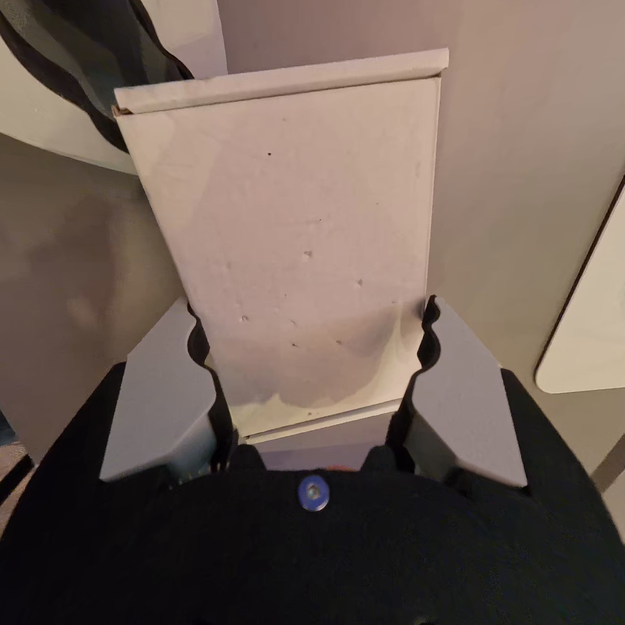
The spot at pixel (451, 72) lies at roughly 0.131 meters from the camera.
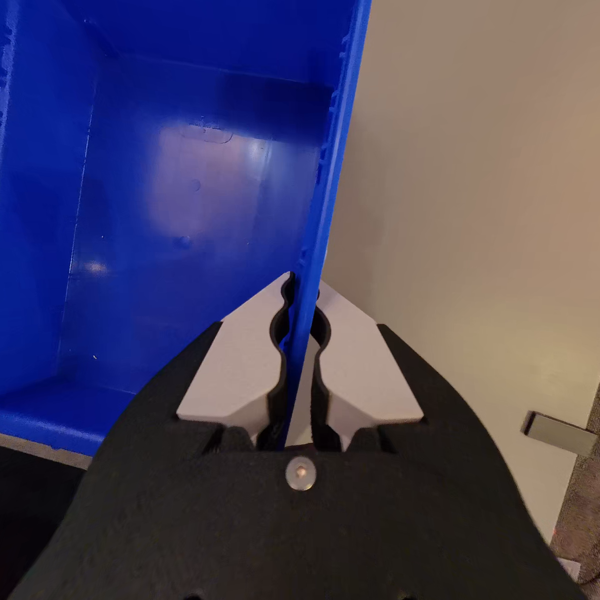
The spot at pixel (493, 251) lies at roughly 0.182 meters from the camera.
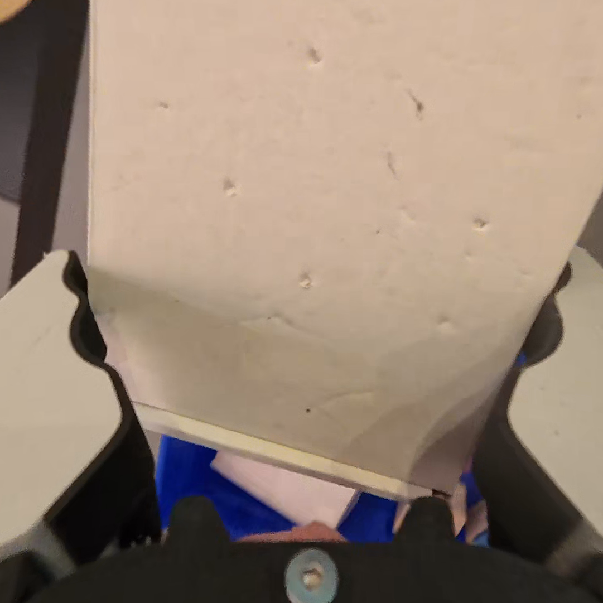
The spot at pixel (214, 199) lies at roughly 0.097 meters from the camera.
